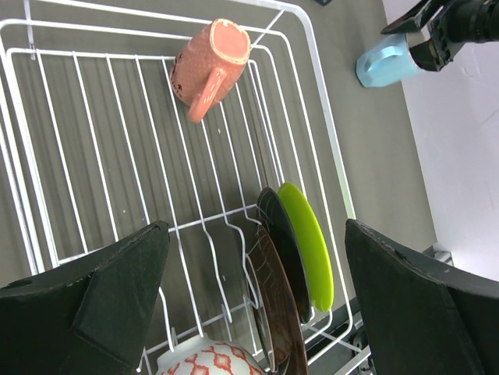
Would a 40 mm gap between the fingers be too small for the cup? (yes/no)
Yes
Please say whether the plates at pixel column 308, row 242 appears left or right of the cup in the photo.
Right
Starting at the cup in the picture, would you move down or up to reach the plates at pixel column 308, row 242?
Down
